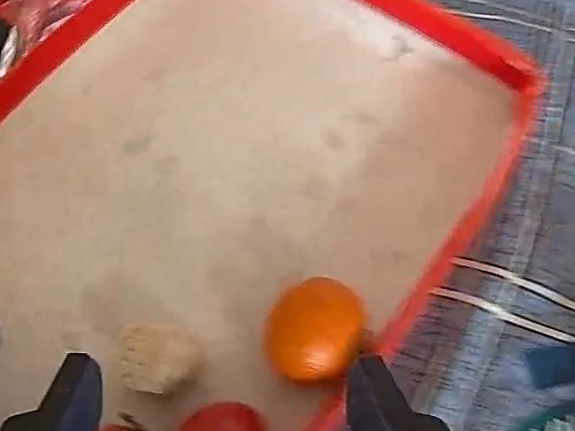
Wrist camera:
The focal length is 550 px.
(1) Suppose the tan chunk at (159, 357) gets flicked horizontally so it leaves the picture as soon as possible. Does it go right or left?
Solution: Left
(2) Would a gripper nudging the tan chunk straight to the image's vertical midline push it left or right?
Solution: Right
